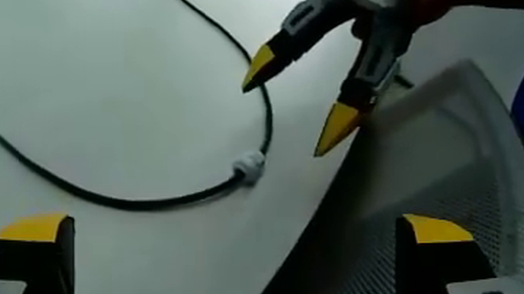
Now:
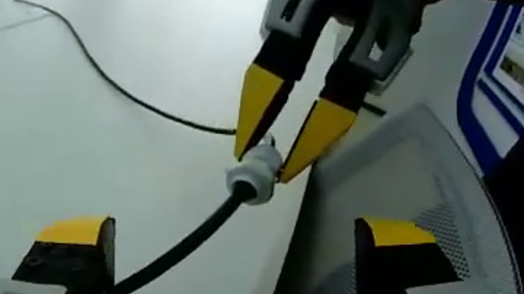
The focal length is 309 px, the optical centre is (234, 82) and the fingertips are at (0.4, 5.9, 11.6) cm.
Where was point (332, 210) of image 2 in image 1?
[385, 150]
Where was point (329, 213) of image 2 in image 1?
[382, 153]
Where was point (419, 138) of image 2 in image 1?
[468, 92]
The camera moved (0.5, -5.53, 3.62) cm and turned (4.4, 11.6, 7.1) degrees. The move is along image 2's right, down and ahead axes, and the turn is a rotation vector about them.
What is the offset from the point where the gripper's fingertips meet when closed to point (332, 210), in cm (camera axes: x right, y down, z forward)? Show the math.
In image 1: (385, 150)
Lens distortion: too large to triangulate
Estimated depth ~ 32.4 cm
Right of the camera ~ 11.4 cm
Down from the camera ~ 14.9 cm
From the fingertips = (right, down, depth) - fingertips = (11.4, 14.9, 32.4) - (0.4, 5.9, 11.6) = (11.0, 9.0, 20.8) cm
If I closed now, would that point be between the fingertips? no
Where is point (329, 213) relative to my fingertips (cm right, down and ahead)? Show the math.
In image 1: (382, 153)
Lens distortion: too large to triangulate
Estimated depth ~ 32.2 cm
Right of the camera ~ 11.0 cm
Down from the camera ~ 15.1 cm
From the fingertips = (right, down, depth) - fingertips = (11.0, 15.1, 32.2) - (0.4, 5.9, 11.6) = (10.6, 9.2, 20.6) cm
If I closed now, would that point be between the fingertips? no
